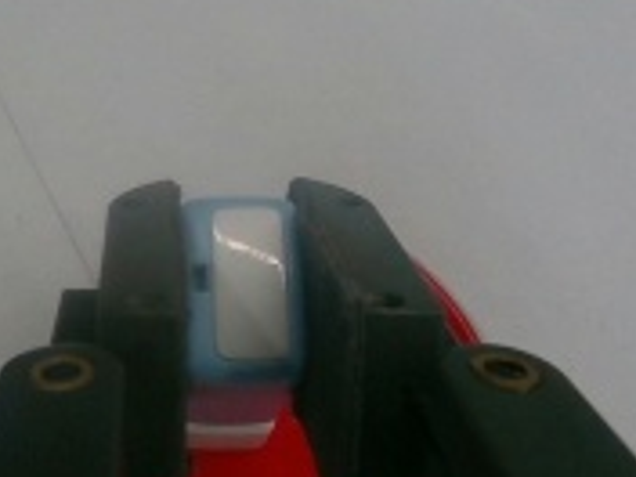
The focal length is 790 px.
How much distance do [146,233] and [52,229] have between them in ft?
0.250

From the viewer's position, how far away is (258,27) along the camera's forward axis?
0.632 feet

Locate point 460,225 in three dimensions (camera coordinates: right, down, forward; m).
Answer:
(0.030, -0.003, 0.179)

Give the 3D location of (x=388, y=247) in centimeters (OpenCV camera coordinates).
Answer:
(0.7, 0.1, 9.0)

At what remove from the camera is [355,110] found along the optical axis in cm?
18.7

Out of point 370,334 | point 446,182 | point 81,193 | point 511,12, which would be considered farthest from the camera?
point 511,12

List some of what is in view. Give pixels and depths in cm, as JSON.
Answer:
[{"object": "small pale-blue stamp", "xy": [243, 283], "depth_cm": 9.2}]

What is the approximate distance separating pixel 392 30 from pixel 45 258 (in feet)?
0.341

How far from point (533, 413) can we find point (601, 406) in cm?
10.5

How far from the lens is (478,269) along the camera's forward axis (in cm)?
17.5

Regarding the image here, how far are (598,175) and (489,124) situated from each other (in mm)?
26

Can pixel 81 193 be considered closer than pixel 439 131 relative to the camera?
Yes

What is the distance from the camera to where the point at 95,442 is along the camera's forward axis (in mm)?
61

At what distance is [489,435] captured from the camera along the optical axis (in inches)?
2.66

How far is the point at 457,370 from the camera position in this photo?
76 millimetres

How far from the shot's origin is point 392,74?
19.5 centimetres

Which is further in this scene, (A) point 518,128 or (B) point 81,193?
(A) point 518,128

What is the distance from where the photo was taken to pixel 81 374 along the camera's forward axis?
2.77 inches
